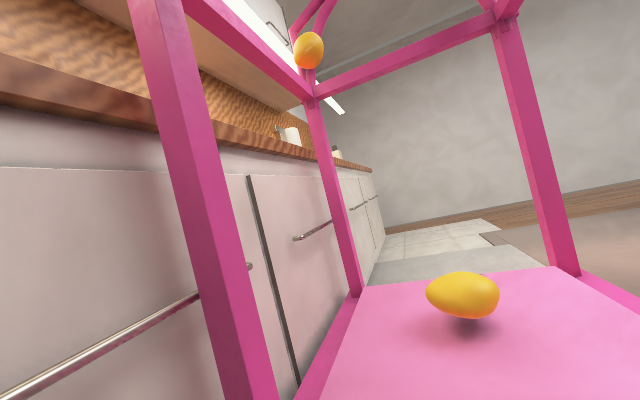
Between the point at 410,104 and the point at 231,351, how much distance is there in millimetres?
3972

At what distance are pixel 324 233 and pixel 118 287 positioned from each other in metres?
0.836

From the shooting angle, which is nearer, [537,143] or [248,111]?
[537,143]

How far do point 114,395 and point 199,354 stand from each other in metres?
0.129

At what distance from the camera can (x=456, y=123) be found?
3.476 meters

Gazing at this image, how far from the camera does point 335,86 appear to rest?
100.6 centimetres

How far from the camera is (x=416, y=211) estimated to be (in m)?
3.745

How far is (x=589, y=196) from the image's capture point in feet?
8.723

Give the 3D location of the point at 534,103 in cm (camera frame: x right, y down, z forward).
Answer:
(69.5, -31.2, 79.2)

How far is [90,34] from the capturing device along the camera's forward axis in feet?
2.909

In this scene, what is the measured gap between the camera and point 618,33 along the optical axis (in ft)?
9.372

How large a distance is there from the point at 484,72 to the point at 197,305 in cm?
424.1

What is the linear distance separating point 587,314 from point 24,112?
41.64 inches

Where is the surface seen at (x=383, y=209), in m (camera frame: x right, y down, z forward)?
(1.015, 0.152, 3.908)

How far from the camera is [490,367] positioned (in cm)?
46.9

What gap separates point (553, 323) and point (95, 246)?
873mm

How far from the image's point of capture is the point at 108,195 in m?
0.355

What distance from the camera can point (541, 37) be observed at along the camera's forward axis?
309.1cm

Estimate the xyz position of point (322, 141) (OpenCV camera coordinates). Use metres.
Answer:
(0.011, -0.249, 1.040)

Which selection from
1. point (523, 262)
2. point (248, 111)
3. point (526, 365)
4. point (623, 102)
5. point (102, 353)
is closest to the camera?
point (102, 353)

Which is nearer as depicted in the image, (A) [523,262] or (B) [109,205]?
(B) [109,205]

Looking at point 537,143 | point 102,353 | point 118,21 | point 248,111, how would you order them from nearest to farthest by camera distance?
point 102,353 < point 537,143 < point 118,21 < point 248,111

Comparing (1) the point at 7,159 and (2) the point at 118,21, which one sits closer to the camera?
(1) the point at 7,159
